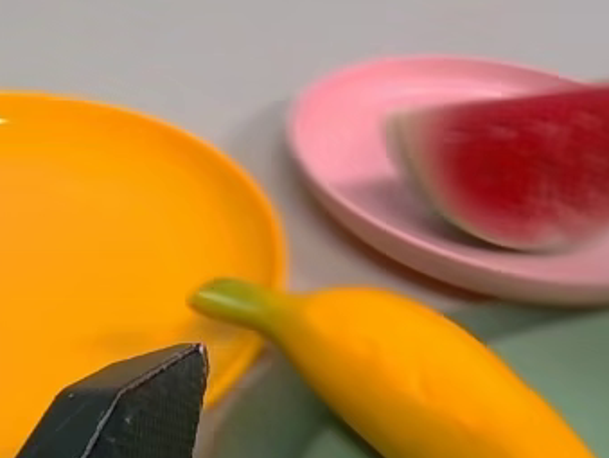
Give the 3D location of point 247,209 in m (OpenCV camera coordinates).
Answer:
(-0.020, -0.007, 0.261)

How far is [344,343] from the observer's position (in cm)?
18.0

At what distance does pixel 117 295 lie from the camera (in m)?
0.23

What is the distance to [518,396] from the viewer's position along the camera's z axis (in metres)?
0.17

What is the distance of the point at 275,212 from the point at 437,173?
0.212 ft

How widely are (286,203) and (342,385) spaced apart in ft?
0.39

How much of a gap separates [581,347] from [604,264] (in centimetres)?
5.1

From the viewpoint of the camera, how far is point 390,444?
170 millimetres

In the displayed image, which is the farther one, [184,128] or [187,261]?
[184,128]

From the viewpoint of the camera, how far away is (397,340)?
178mm

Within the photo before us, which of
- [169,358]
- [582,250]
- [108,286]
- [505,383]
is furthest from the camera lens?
[582,250]

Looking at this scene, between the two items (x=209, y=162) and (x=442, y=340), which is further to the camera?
(x=209, y=162)

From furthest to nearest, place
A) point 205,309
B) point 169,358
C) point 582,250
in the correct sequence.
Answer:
point 582,250 > point 205,309 > point 169,358

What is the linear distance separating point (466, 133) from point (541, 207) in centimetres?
4.4

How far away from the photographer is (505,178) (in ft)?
0.85

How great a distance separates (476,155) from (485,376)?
10.7cm

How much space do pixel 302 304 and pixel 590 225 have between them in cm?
14.3

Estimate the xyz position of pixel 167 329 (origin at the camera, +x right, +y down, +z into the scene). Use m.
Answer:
(-0.041, 0.031, 0.219)

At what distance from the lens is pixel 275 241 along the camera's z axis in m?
0.24

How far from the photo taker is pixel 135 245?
25.4 centimetres

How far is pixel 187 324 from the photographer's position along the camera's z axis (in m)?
0.22

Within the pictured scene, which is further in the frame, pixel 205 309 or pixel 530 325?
pixel 530 325

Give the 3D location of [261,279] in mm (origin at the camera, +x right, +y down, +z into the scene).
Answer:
(-13, 16, 231)
